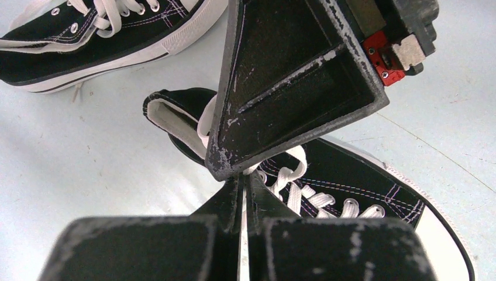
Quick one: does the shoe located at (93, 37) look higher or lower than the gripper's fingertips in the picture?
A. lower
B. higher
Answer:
B.
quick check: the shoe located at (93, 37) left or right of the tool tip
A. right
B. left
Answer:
B.
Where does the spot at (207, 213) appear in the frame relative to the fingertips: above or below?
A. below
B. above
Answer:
A.
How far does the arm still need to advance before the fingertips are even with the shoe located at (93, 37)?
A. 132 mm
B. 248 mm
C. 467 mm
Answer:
A.
